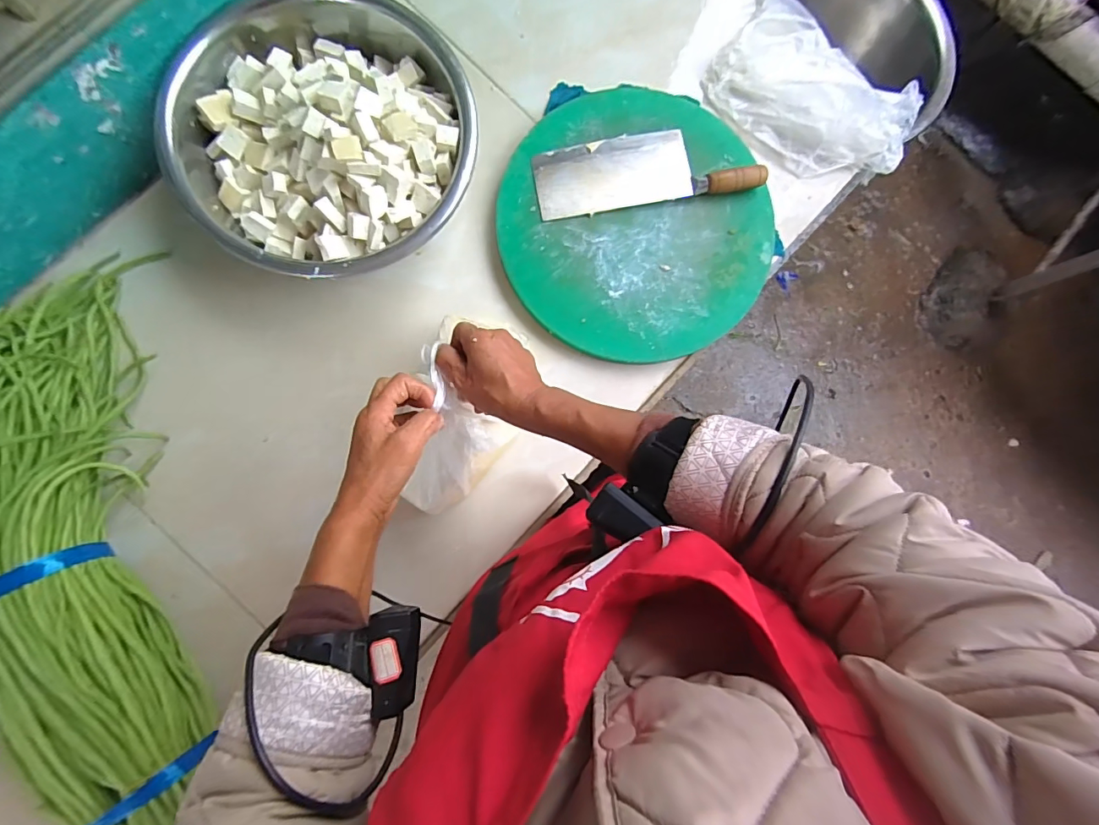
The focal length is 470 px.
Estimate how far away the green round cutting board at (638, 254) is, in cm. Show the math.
Edge pixels: (495, 233), (777, 233)
Real size ≈ 41.8 cm
Size in pixels = 777 - 495 = 282 px
Distance = focal length · real size / size in pixels = 470 · 41.8 / 282 = 69.7 cm
